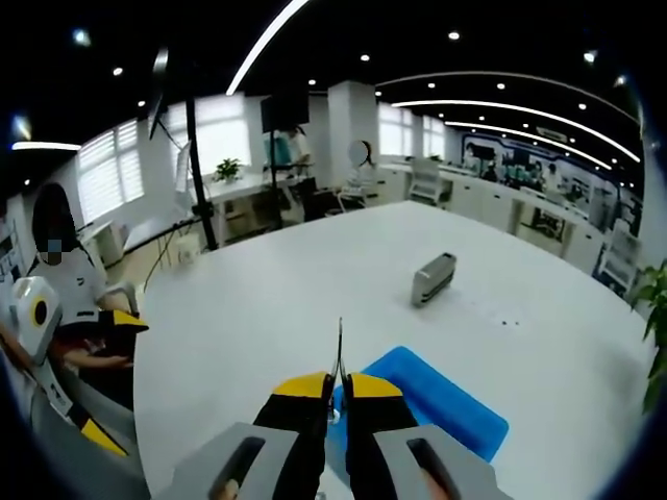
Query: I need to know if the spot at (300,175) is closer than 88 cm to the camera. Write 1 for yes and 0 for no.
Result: 0
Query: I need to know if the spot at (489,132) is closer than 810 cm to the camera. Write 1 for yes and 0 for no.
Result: 1
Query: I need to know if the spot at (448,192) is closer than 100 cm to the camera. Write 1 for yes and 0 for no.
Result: 0
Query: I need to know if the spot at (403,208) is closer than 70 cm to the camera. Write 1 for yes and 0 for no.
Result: 0
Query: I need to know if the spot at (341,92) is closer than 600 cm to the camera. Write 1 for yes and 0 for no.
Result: 1
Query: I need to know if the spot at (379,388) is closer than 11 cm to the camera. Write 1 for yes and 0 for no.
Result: 1
